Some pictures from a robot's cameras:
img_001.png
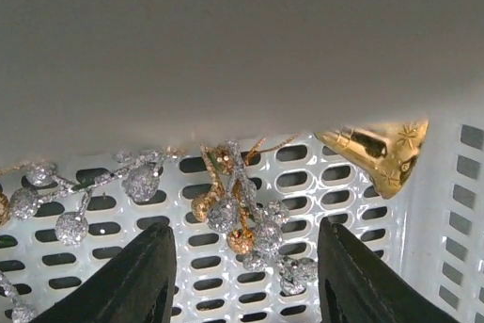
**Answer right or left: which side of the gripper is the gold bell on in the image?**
Right

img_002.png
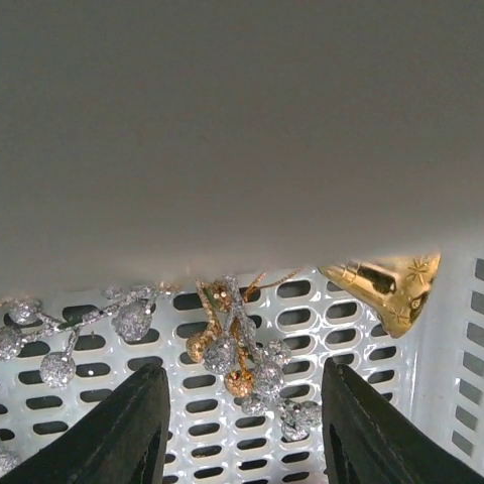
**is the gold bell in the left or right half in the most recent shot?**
Right

